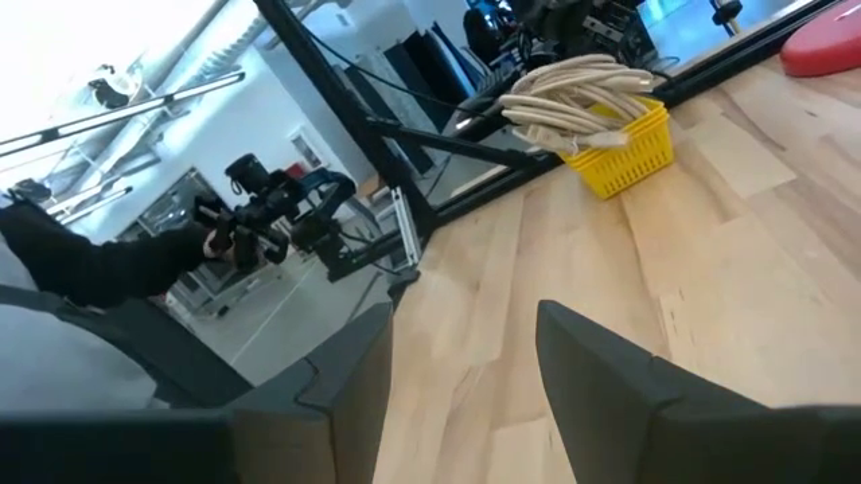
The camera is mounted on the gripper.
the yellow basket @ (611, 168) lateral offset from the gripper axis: 19.9 cm to the right
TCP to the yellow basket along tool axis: 40.1 cm
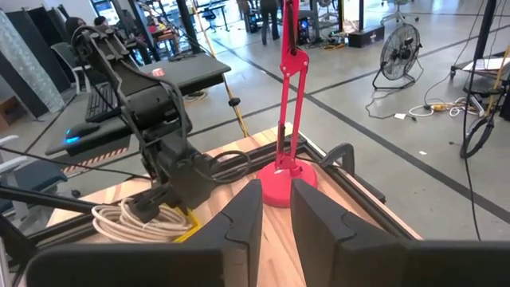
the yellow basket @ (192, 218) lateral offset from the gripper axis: 12.8 cm to the left
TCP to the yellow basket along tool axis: 32.1 cm
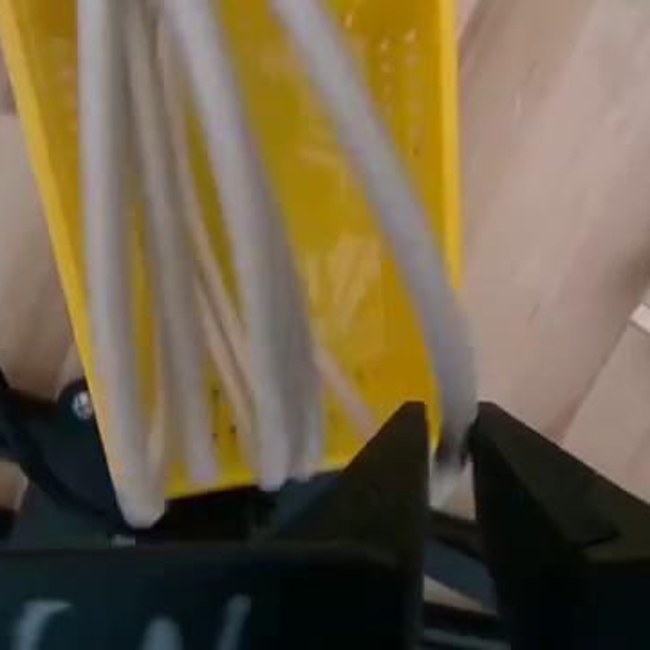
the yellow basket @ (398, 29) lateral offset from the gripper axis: 1.1 cm to the left
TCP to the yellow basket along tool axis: 11.4 cm
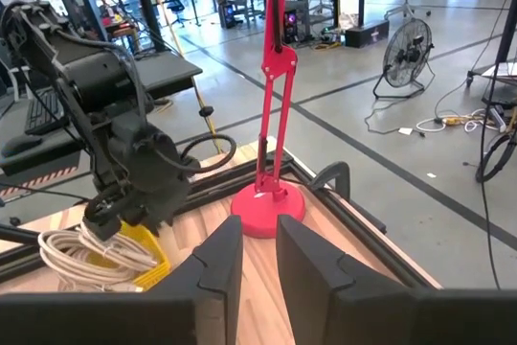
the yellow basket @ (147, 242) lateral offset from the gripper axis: 14.7 cm to the left
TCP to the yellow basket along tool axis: 33.9 cm
